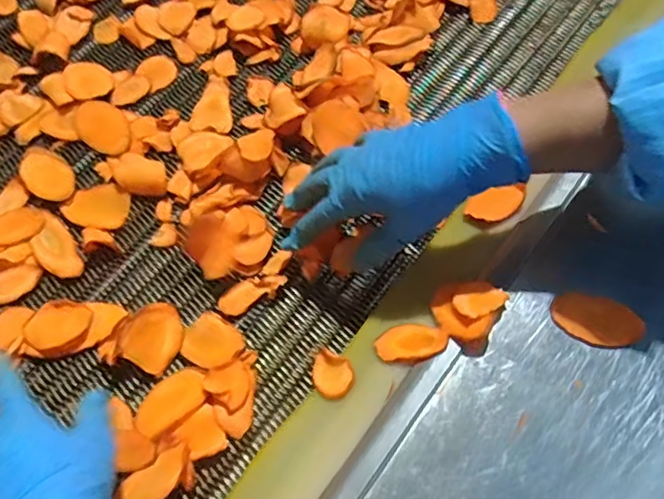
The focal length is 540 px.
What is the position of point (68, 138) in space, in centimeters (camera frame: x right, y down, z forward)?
(-25.8, -10.8, 53.1)

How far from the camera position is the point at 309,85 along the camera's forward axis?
0.513m

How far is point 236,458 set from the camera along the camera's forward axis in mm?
400

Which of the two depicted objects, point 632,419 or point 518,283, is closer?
point 632,419

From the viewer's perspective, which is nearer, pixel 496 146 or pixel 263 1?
pixel 496 146

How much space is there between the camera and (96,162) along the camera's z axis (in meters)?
0.518

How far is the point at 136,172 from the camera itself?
1.580 ft

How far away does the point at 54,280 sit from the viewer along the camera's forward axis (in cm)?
46.1

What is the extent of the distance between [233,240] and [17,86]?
1.036 ft

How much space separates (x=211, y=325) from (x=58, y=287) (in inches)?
5.52

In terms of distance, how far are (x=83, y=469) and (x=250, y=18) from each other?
45.8 centimetres

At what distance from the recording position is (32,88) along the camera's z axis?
1.864 ft

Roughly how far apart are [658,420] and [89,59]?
62.1cm

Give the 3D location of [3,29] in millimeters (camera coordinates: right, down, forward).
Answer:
(-371, -248, 612)

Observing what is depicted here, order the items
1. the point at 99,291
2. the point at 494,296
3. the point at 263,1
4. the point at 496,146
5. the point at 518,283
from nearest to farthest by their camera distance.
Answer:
the point at 496,146 → the point at 494,296 → the point at 518,283 → the point at 99,291 → the point at 263,1

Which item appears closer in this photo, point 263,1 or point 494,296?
point 494,296

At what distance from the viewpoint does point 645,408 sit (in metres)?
0.342

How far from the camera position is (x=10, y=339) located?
17.03 inches

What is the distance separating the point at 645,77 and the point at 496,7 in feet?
1.133

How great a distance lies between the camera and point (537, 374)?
13.98 inches

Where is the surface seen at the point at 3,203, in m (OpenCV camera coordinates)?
(-0.302, -0.042, 0.499)

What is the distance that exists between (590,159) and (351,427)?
227mm

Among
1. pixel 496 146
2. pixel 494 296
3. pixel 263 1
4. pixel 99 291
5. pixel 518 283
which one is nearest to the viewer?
pixel 496 146
